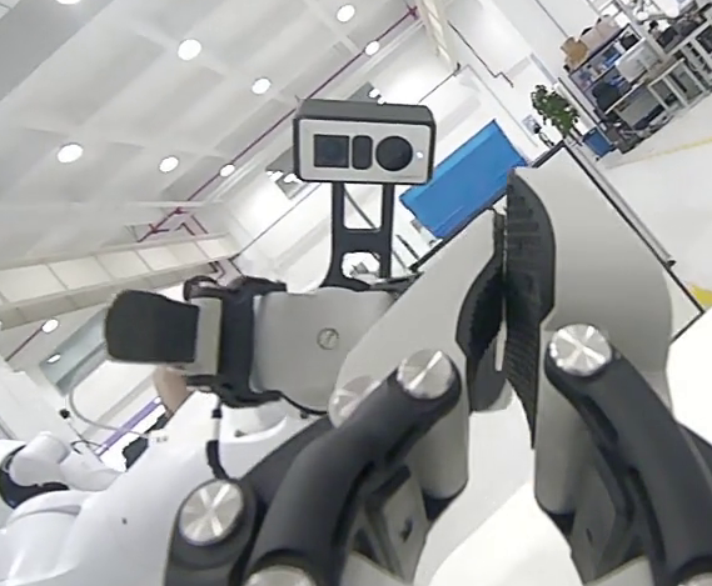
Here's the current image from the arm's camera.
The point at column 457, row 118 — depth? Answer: Maybe 599.5 cm.
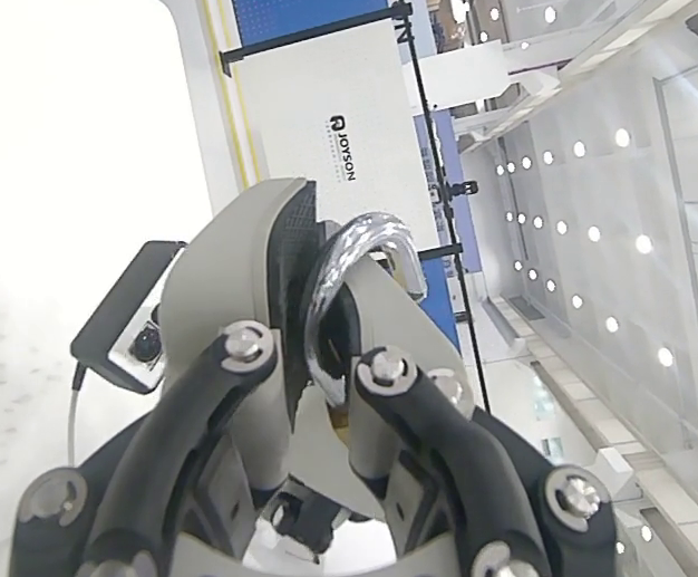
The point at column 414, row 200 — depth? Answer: Maybe 313.7 cm.
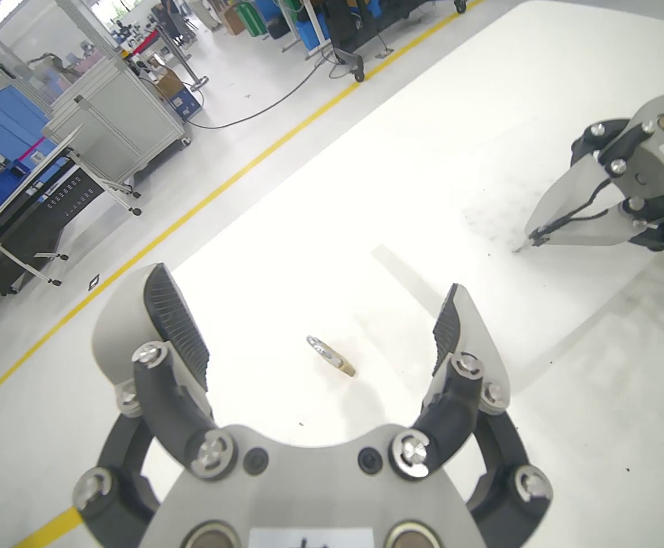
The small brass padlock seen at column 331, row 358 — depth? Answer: Maybe 23.6 cm.
